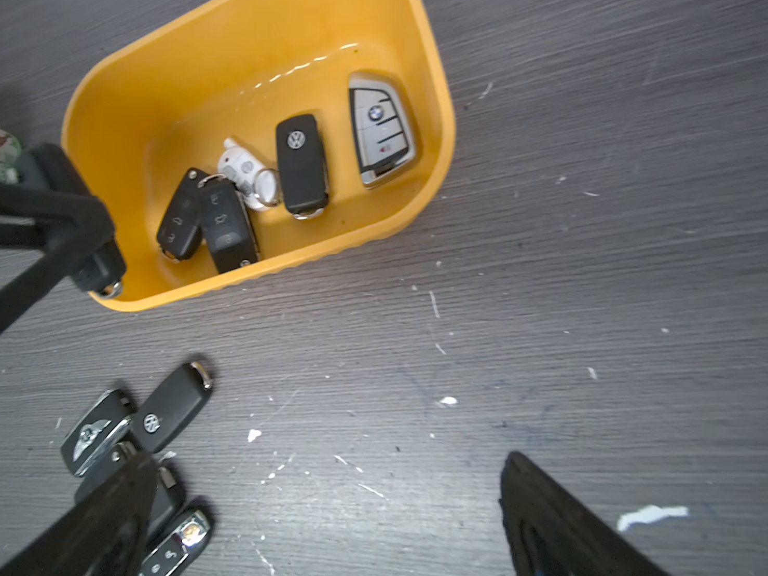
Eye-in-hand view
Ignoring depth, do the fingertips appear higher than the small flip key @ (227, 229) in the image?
no

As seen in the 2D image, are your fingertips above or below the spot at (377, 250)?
below

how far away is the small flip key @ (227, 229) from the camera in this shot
approx. 9.5 inches

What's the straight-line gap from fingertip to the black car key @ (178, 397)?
approx. 7.9 inches

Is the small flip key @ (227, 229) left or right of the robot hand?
left

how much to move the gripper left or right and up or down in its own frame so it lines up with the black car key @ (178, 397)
left by 4.6 inches / down by 4.1 inches

